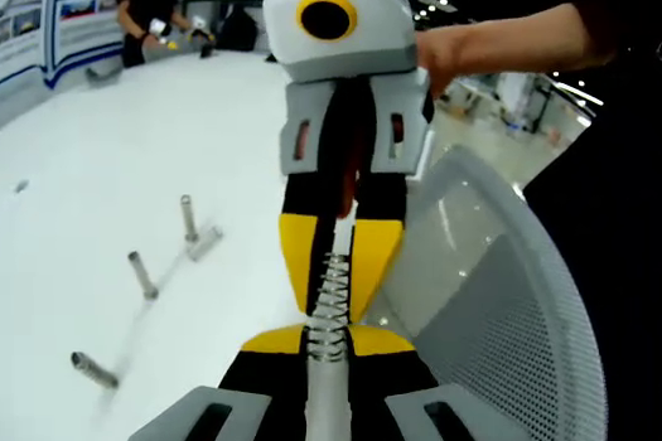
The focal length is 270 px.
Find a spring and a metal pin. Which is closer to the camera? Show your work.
Spring: at (337, 285), depth ≈ 11.8 cm
Metal pin: at (149, 291), depth ≈ 20.3 cm
Depths: 11.8 < 20.3
Answer: spring
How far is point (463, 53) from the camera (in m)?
0.176
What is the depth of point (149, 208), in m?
0.303
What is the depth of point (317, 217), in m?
0.123
